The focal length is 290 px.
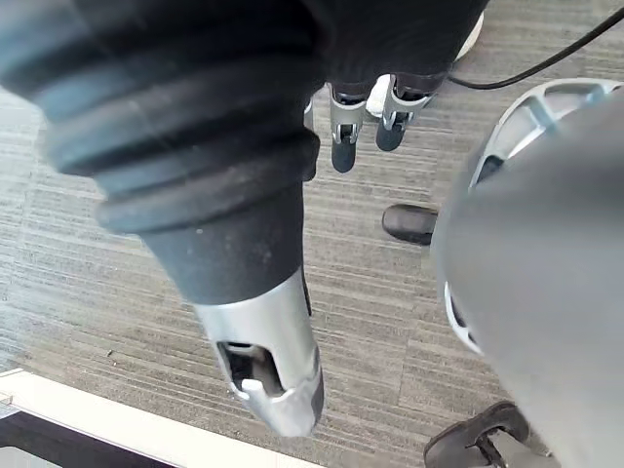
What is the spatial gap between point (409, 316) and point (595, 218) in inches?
19.74

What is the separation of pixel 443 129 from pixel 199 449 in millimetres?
751

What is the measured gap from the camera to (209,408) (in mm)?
581

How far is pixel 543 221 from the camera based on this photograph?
0.350 ft

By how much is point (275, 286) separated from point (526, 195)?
113 millimetres

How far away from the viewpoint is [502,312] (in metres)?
0.117

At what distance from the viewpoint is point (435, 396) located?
1.772 ft

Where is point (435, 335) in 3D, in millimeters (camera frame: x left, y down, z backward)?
(-245, 168, -549)

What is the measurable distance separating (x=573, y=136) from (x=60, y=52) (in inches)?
5.04

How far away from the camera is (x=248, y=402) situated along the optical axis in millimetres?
73

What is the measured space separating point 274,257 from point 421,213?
1.757 feet

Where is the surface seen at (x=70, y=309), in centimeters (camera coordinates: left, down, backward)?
(52.8, 14.4, -66.6)

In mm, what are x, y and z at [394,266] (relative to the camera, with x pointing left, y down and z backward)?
(-174, 40, -567)

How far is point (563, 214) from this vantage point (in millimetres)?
101

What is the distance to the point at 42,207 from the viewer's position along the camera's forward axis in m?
0.707

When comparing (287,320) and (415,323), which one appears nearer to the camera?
(287,320)

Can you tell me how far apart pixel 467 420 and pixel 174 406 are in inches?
21.95

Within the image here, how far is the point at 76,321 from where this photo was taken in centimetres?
66.1

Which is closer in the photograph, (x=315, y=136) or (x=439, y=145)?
(x=315, y=136)

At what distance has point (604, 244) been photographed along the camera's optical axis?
0.087 m

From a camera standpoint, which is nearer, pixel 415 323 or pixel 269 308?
pixel 269 308
